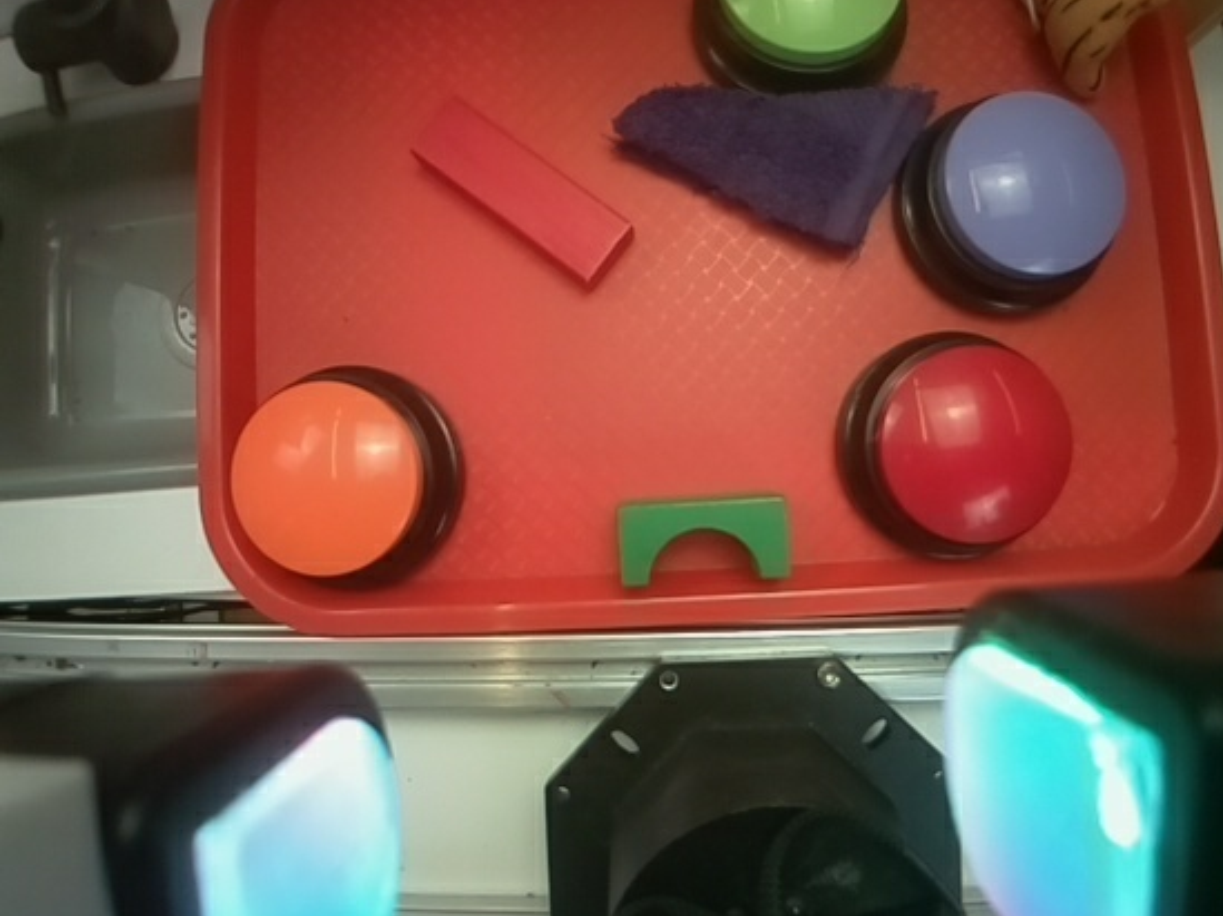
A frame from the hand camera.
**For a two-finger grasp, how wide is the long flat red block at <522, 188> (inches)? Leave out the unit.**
1.2

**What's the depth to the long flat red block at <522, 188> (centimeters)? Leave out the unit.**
28.9

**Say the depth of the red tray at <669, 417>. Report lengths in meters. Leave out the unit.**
0.295

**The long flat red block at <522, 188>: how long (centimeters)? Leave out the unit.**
9.5

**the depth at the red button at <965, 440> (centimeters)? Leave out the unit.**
26.7

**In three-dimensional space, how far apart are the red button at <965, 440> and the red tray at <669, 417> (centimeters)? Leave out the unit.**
11.2

